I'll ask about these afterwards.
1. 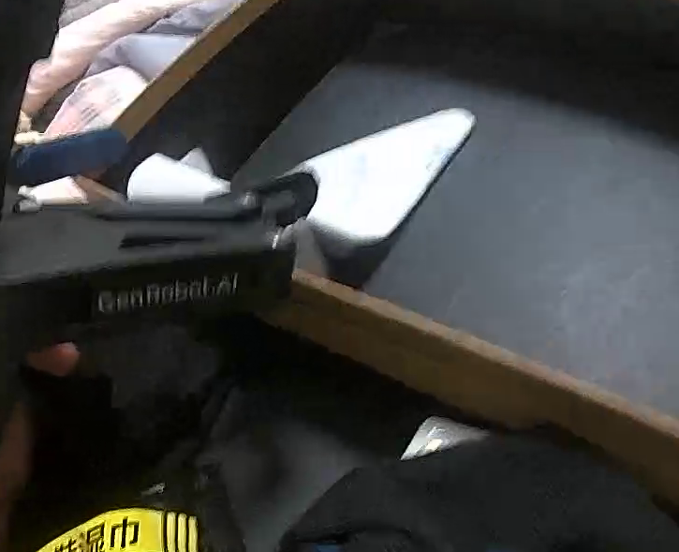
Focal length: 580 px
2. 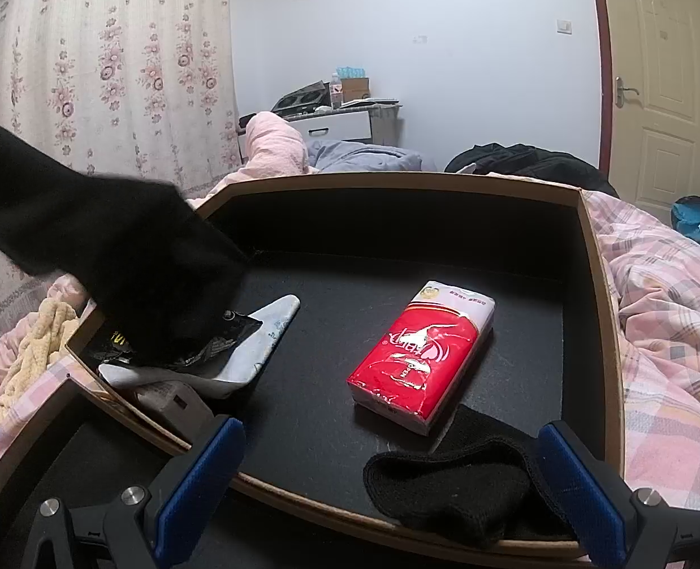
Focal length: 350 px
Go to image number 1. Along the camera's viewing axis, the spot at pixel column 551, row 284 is 202mm out.
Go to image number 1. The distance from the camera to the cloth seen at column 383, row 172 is 253mm.
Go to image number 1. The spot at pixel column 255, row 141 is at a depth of 307mm.
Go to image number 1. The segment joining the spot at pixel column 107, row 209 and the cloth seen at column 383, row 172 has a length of 141mm.
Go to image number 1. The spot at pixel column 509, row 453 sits 136mm from the camera.
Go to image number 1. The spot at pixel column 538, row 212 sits 223mm from the camera.
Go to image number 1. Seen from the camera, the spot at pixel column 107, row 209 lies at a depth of 137mm.
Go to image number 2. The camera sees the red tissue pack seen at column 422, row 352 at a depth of 193mm.
